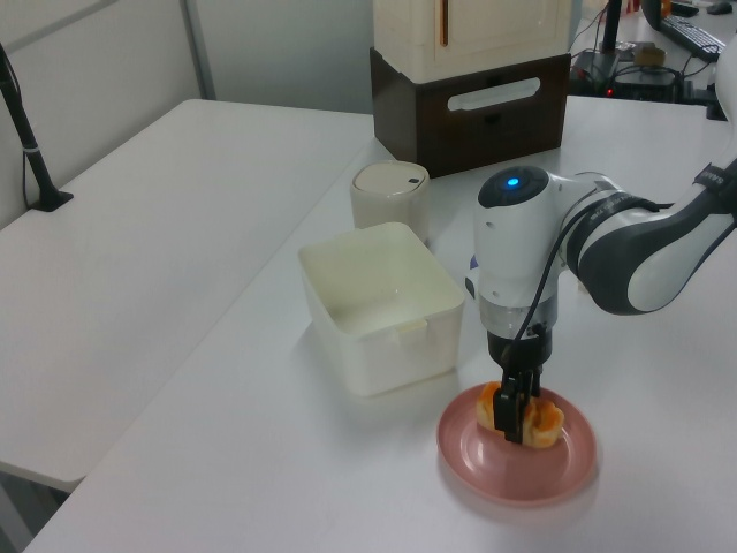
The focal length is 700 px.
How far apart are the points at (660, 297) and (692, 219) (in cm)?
7.7
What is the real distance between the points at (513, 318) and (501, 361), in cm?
7.9
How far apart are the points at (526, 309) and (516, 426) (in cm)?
16.6
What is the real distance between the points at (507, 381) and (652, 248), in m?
0.257
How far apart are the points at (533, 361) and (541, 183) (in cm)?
22.0
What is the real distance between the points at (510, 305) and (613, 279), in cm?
12.2
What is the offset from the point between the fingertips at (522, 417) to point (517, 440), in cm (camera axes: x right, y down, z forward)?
-1.4, 2.1, -3.8
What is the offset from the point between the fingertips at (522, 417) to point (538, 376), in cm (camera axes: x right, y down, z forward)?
2.2, -5.3, 0.4
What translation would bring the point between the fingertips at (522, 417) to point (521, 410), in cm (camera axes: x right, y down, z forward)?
-1.6, -2.2, -6.9
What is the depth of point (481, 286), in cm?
76.5
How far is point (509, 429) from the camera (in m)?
0.832
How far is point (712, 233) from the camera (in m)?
0.653
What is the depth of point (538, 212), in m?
0.682
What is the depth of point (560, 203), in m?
0.706
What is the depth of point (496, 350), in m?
0.809
